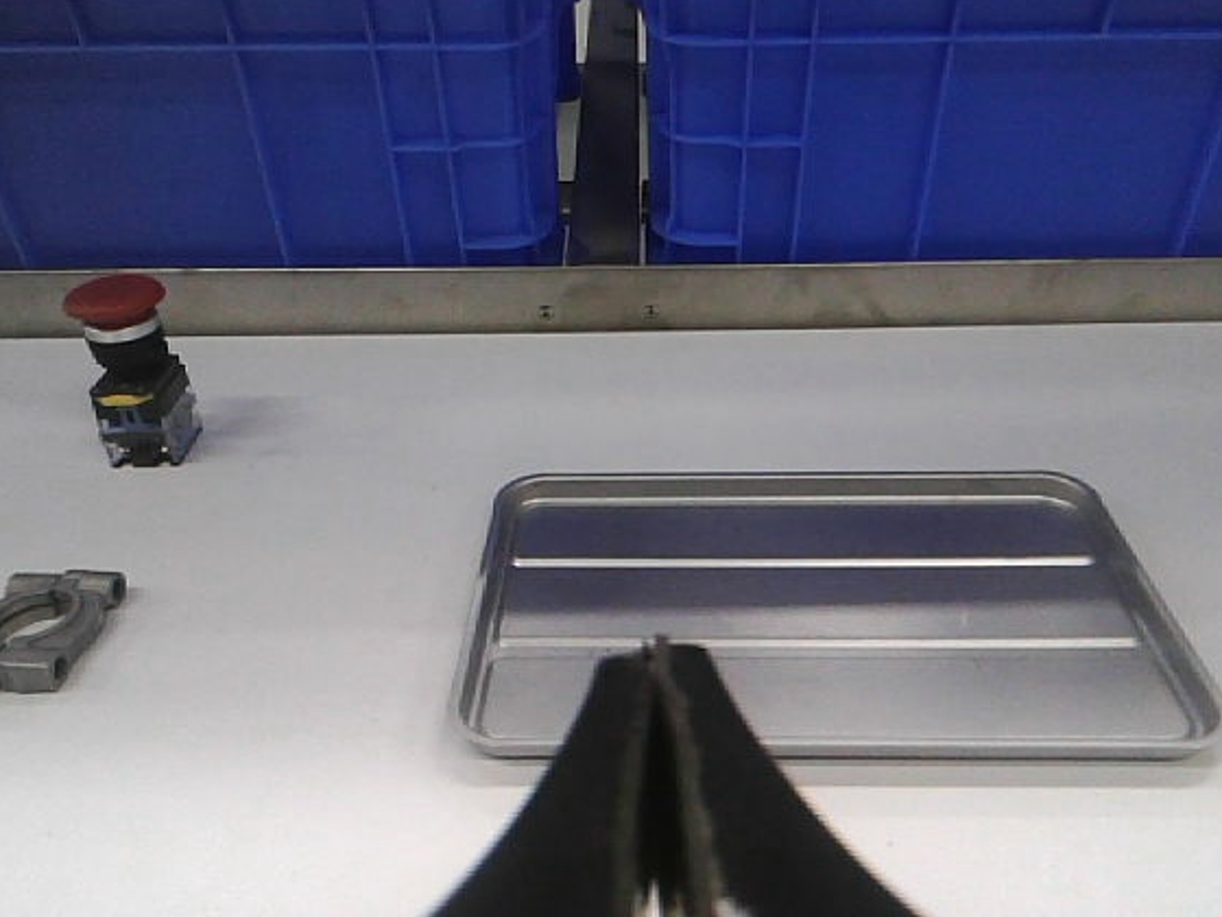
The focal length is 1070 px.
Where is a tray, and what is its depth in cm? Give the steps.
Pixel: (839, 592)
Endpoints: (474, 616), (1172, 616)
Span in pixels = 1172 - 474 = 698 px
Physical span: about 23.3 cm
Depth = focal length * physical span / span in pixels = 1070 * 23.3 / 698 = 35.7 cm
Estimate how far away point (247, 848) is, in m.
0.297
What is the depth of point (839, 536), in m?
0.404
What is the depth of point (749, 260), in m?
0.541
